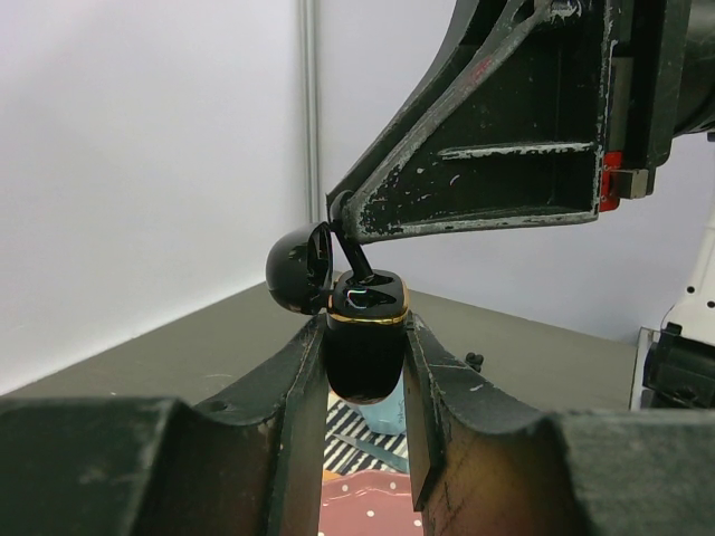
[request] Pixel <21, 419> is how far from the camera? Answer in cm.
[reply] 3.5 cm.
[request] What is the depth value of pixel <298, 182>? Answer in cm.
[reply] 103.7 cm.
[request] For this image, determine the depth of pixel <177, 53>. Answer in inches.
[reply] 28.4 in.
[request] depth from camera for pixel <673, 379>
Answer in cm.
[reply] 44.0 cm.
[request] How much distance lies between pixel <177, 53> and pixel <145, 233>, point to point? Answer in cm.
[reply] 30.8 cm.
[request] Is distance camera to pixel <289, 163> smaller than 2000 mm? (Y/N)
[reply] Y.
